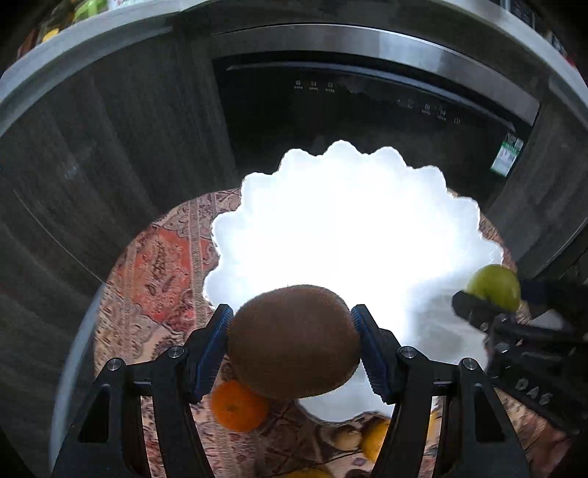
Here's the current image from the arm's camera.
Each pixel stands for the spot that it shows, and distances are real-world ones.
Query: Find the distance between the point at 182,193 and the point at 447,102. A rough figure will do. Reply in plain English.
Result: About 53cm, straight-line.
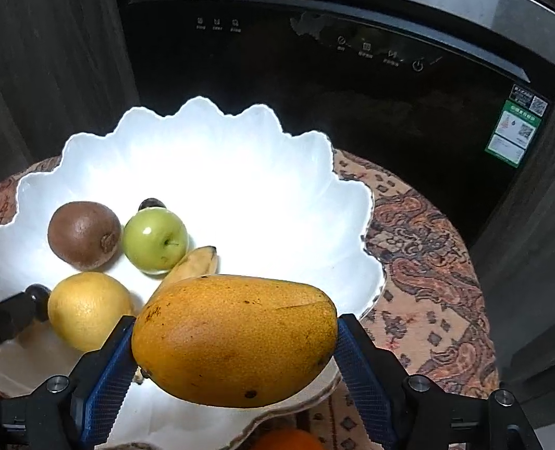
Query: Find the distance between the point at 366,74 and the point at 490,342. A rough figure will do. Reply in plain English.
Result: About 29cm, straight-line.
